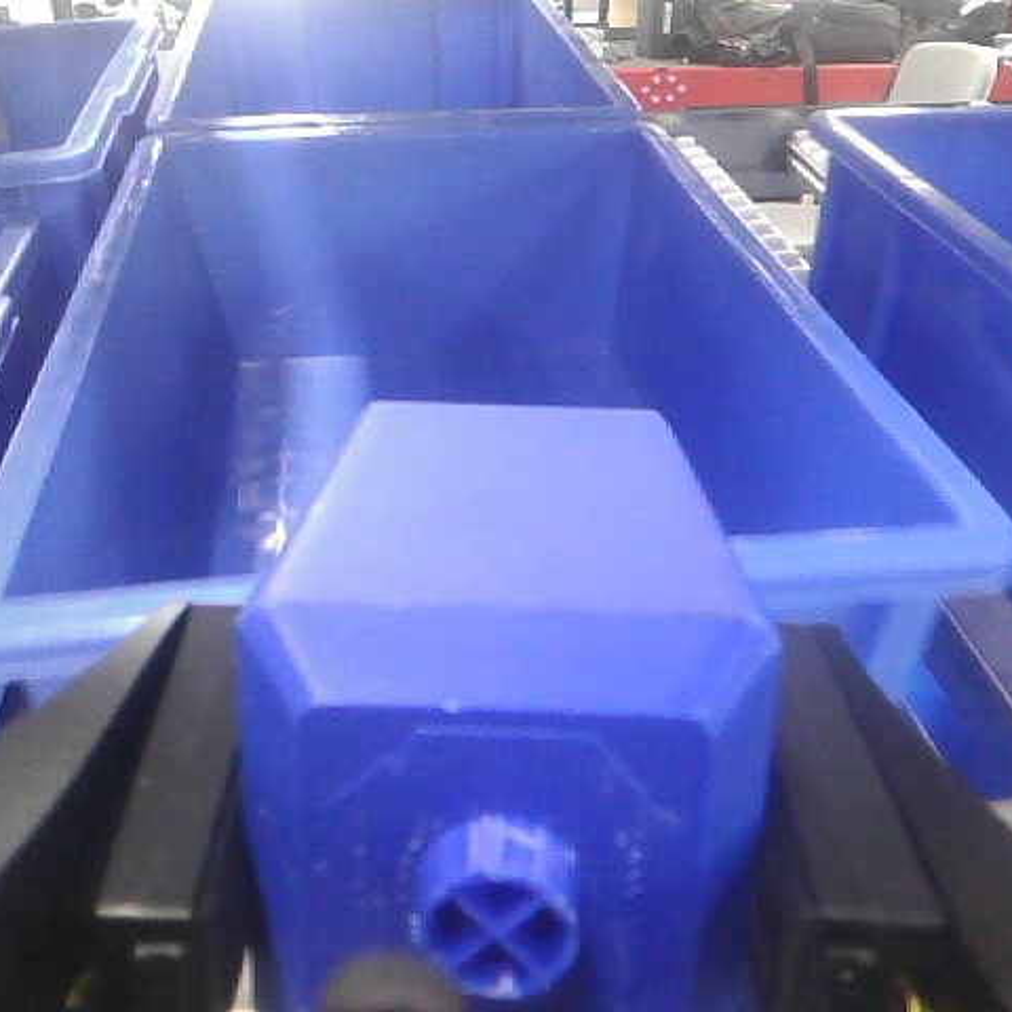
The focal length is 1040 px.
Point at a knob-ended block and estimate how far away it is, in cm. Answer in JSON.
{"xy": [507, 698], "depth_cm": 7.3}
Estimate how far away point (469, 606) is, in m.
0.082
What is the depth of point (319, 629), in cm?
7.9
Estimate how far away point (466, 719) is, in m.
0.072
